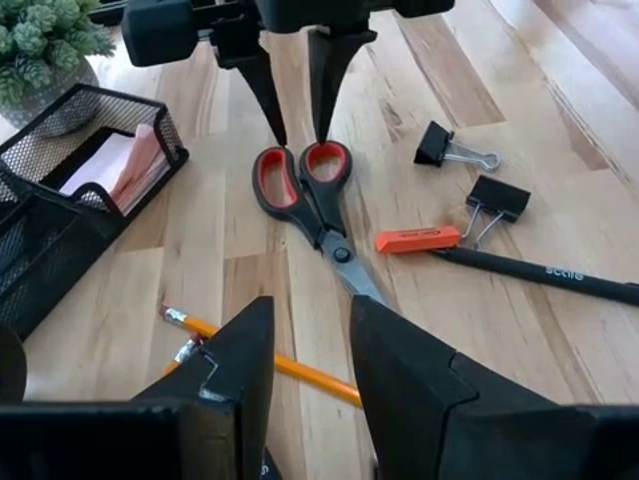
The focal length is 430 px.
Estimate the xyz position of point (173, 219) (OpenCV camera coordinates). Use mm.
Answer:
(-109, -15, 313)

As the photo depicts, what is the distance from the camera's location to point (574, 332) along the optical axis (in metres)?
0.241

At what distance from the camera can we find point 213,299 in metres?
0.270

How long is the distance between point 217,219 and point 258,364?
0.248 m

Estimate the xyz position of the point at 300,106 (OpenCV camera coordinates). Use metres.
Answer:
(-0.018, -0.117, 0.379)

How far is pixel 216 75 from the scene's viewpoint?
0.424m

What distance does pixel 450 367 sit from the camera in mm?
70

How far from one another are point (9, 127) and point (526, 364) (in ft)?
1.558

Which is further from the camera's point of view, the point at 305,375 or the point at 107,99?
the point at 107,99

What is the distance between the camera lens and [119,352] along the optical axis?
252 mm

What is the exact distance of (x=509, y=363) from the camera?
234 mm

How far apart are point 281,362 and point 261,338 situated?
0.164 m

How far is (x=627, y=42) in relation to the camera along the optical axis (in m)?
0.385

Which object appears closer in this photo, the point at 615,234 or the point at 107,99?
the point at 615,234

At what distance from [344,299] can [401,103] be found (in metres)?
0.191

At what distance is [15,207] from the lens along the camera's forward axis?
0.955 feet

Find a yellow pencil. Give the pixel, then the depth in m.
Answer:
[313, 376], 0.230 m

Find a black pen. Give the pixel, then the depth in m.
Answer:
(573, 278), 0.252 m

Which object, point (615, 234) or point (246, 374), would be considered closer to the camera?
point (246, 374)

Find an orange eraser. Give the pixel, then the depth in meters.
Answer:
[418,240], 0.265 meters
